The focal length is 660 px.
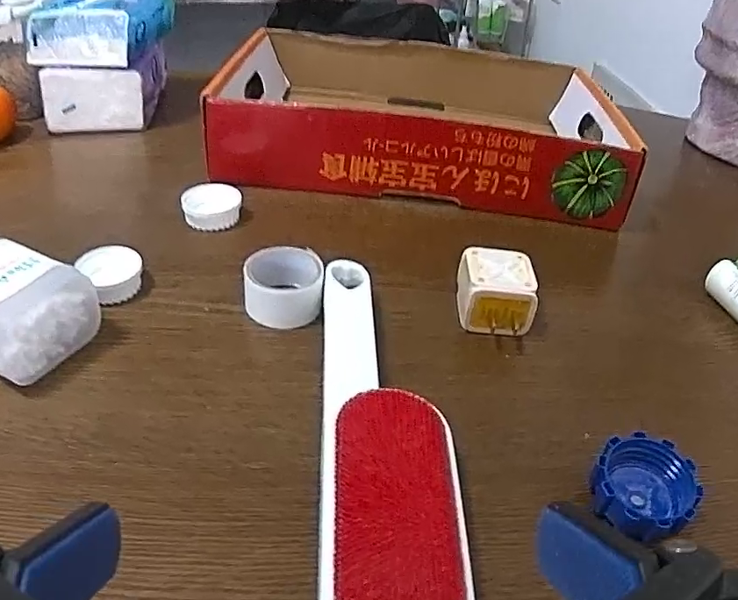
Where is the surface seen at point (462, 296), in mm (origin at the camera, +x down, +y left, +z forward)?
(-2, -55, 381)

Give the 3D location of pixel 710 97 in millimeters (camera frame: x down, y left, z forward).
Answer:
(-245, -407, 682)

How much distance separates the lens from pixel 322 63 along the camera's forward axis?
2.155ft

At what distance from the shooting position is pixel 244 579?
0.240m

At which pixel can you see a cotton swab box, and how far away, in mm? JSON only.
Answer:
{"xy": [13, 312], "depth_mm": 294}

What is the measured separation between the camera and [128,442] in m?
0.289

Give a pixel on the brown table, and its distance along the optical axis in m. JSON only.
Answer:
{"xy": [161, 448], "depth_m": 0.289}

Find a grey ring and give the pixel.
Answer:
(283,286)

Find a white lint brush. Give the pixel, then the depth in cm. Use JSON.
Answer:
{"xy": [395, 510], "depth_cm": 24.1}

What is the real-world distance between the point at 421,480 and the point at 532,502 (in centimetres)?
6.6

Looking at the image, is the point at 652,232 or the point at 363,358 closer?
the point at 363,358

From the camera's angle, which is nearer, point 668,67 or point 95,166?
point 95,166

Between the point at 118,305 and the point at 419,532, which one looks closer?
the point at 419,532

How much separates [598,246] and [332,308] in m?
0.241

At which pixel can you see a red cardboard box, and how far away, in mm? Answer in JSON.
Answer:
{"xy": [419, 141], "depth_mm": 465}

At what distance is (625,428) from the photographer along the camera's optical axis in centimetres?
32.8

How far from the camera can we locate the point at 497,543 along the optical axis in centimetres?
26.6

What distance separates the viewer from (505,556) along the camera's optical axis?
26.1 cm

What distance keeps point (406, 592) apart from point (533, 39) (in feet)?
7.223

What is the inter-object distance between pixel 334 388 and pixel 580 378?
14.8cm

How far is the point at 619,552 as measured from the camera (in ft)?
0.352

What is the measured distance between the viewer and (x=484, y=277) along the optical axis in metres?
0.367
